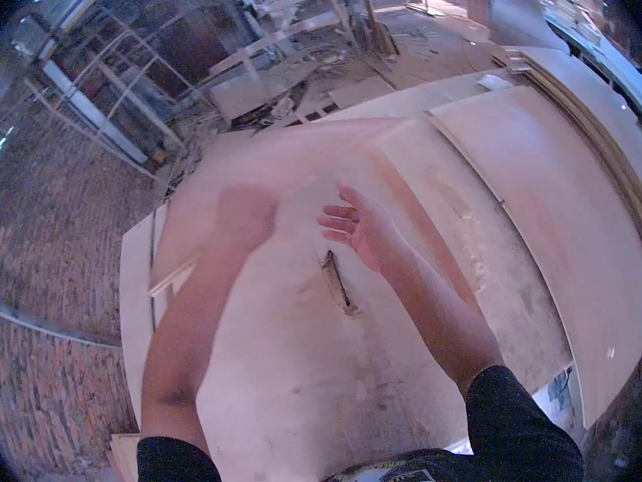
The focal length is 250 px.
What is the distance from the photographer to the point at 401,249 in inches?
13.03

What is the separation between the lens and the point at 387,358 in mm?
534

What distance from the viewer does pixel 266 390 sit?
57.5 cm

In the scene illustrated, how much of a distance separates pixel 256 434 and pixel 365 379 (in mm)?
353

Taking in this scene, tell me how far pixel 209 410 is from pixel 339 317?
1.698 feet

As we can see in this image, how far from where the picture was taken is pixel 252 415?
54.8 cm

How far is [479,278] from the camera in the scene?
0.551 m

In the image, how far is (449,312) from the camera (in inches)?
11.82

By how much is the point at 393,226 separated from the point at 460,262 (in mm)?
369

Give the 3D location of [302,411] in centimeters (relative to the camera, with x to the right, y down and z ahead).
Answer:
(-4.6, 44.1, 53.1)

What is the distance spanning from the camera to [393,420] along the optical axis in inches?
18.41

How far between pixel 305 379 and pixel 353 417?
0.525 feet

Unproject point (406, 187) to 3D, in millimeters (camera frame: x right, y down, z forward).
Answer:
(263, -166, 720)

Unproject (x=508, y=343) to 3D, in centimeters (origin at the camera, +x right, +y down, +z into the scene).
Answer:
(47.7, 25.7, 45.1)

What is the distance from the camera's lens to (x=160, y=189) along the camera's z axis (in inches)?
87.53

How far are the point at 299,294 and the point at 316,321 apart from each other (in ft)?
0.287

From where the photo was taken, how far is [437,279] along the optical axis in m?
0.311
